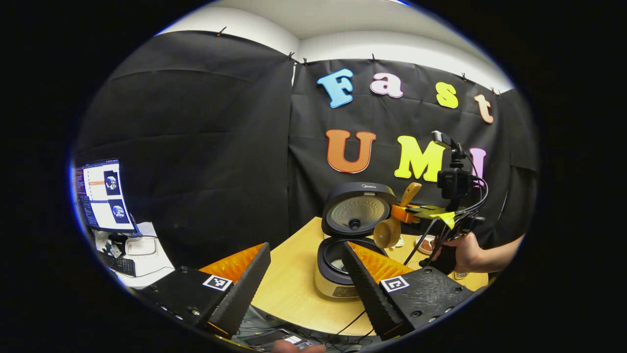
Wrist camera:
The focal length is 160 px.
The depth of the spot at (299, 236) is 71.1 centimetres.
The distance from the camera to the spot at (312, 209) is 106.5 centimetres.
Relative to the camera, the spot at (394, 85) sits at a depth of 73.8 centimetres.
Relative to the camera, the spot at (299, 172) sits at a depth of 106.3 centimetres.
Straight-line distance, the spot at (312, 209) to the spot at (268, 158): 48.8 centimetres.
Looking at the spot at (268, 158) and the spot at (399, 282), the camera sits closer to the spot at (399, 282).
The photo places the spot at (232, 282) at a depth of 6.4 centimetres.
